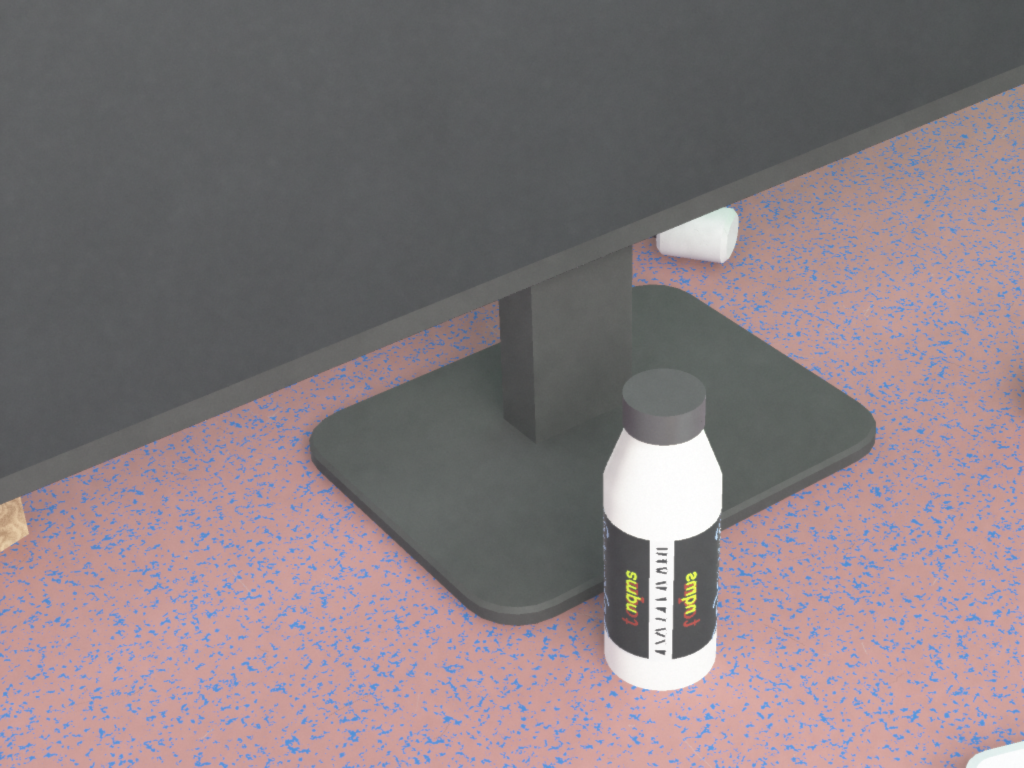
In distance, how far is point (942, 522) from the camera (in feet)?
2.683

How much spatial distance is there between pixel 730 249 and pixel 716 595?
0.308 meters

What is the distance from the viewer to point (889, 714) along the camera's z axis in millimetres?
725

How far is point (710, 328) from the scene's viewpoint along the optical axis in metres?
0.930

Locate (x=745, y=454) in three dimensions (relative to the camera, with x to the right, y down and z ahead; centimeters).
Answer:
(10.3, 3.1, 84.5)

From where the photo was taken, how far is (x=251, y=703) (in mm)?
741

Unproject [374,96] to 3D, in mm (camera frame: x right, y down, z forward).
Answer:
(-51, -106, 701)

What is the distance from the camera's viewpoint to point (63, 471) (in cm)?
69.6

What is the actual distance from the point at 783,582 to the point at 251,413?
26.9 cm

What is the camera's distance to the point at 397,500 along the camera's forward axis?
82.7 centimetres

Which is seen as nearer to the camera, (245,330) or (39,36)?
(39,36)

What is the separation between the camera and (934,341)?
93.2cm

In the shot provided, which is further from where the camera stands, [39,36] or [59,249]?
[59,249]

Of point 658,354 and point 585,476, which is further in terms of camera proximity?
point 658,354

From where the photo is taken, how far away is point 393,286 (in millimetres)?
749

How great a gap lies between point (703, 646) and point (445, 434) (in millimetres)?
184

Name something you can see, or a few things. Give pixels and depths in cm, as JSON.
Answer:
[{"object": "monitor", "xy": [422, 204], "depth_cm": 73.9}]

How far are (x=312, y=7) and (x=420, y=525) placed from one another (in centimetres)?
24.2
